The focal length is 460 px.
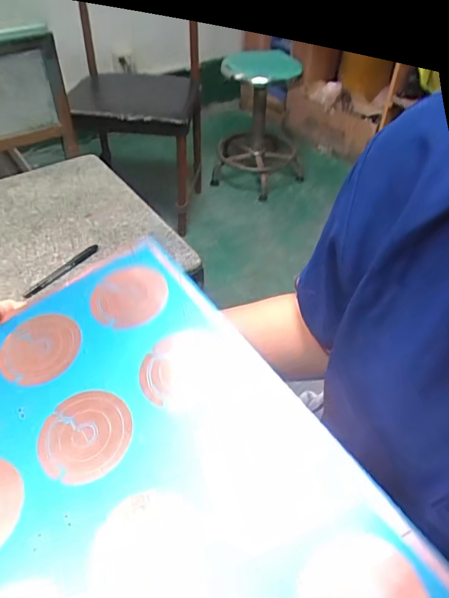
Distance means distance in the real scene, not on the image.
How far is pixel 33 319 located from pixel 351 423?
26.2 cm

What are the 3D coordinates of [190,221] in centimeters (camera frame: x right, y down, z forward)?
(-11.5, -25.9, 154.6)

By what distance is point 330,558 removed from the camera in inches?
9.97

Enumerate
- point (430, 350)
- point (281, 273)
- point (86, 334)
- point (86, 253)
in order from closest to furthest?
point (430, 350)
point (86, 334)
point (86, 253)
point (281, 273)

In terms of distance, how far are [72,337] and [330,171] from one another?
169.5 centimetres

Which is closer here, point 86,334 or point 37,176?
point 86,334

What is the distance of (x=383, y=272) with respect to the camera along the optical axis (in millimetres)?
276

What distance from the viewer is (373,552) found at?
251 millimetres

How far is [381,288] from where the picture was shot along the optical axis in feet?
0.921

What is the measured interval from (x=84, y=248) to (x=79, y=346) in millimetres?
412

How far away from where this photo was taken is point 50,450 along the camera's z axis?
0.311 meters

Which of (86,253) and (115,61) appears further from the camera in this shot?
(115,61)

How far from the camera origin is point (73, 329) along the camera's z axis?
1.197ft

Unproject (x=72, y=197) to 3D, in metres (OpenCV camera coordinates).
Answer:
(-0.270, -0.181, 0.823)

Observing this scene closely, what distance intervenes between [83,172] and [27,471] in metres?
0.708

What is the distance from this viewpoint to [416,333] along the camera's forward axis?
272 mm

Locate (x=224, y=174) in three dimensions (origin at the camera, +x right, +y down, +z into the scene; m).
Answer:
(0.001, -0.478, 1.774)

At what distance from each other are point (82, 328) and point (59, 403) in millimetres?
62

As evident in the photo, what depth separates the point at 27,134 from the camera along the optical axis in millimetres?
871

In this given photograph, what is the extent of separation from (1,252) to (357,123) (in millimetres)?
1470

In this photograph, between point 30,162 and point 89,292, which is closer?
point 89,292

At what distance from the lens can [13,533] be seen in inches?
11.47

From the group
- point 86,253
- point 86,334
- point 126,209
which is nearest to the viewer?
point 86,334
